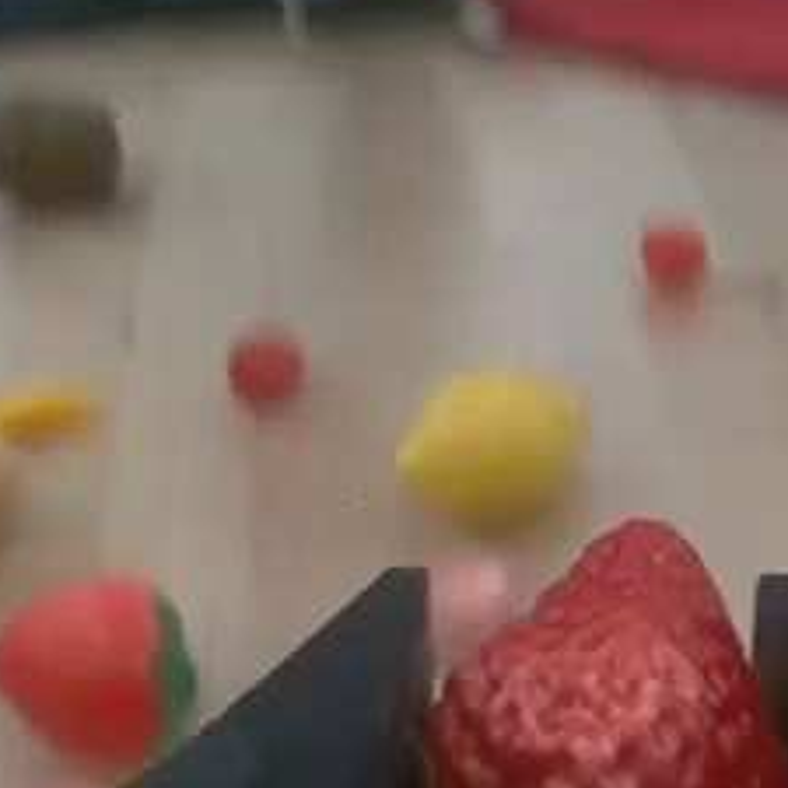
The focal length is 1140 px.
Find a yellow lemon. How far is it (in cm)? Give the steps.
Position in the image: (499, 432)
Opposite edges: (457, 520), (529, 375)
Size in the image = sqrt((529 - 457)^2 + (520 - 375)^2) = 162 px
Real size ≈ 4.8 cm
Distance = focal length * real size / size in the image = 1140 * 4.8 / 162 = 33.8 cm
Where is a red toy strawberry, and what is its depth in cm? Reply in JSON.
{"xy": [607, 765], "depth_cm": 8.2}
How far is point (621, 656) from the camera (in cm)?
8.9
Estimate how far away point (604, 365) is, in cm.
40.8
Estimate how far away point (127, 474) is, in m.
0.37
